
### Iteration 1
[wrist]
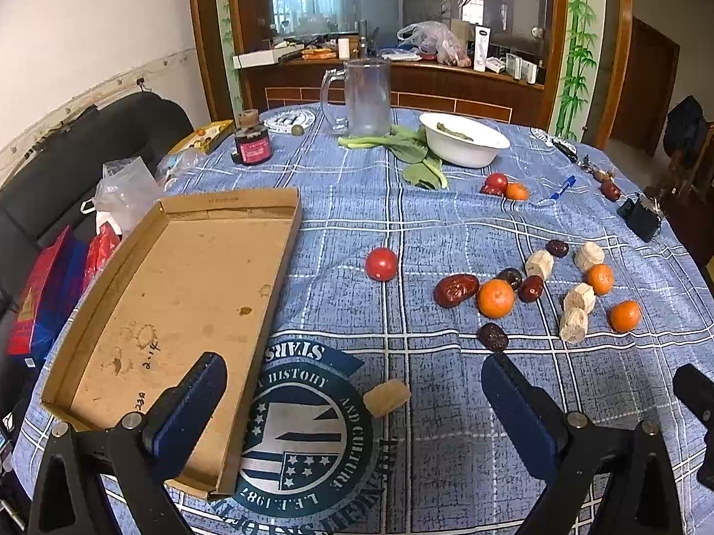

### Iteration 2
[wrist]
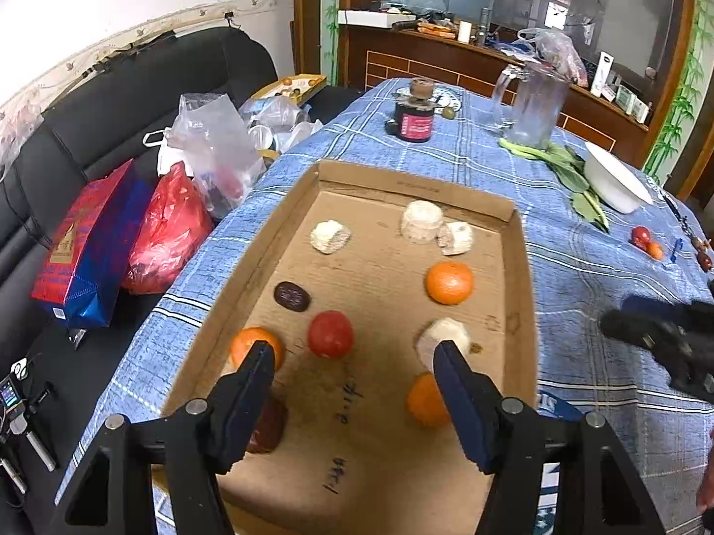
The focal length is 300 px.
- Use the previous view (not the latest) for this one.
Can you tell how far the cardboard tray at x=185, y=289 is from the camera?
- Somewhere near 27.2 cm.
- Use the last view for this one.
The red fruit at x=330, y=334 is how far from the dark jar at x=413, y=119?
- 31.8 cm
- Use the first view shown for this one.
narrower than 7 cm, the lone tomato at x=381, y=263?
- yes
